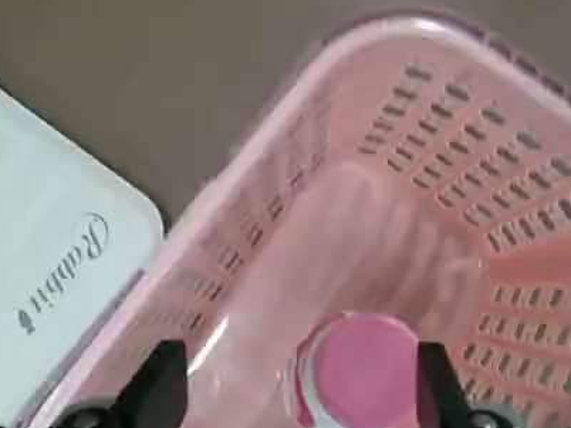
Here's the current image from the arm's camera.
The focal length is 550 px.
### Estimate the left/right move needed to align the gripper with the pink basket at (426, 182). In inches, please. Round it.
3 in to the right

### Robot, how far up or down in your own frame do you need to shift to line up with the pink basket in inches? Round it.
1 in up

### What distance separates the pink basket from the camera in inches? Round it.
15 in

